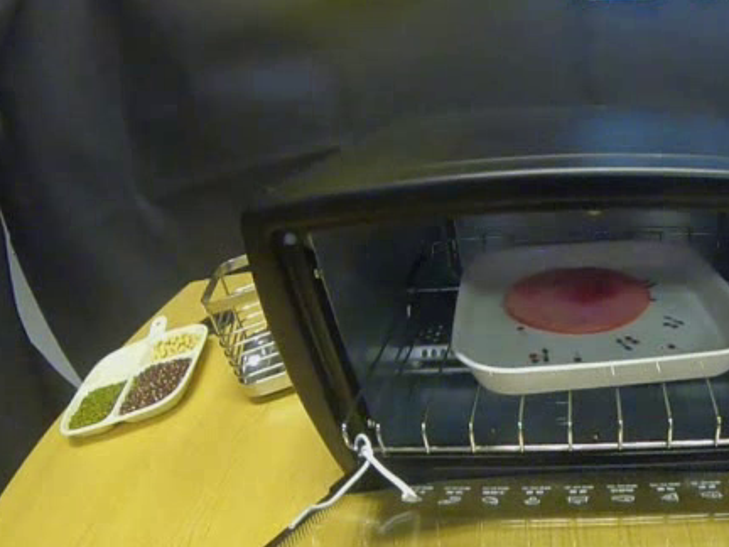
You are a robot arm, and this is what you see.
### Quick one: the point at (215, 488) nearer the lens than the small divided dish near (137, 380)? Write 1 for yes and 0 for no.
1

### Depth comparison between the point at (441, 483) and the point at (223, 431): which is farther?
point at (223, 431)

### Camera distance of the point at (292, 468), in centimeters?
33.4

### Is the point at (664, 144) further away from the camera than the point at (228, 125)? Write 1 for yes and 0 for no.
0

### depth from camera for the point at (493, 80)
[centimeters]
59.7

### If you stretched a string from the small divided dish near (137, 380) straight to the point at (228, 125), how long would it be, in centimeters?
36.6

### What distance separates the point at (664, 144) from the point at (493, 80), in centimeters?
43.0

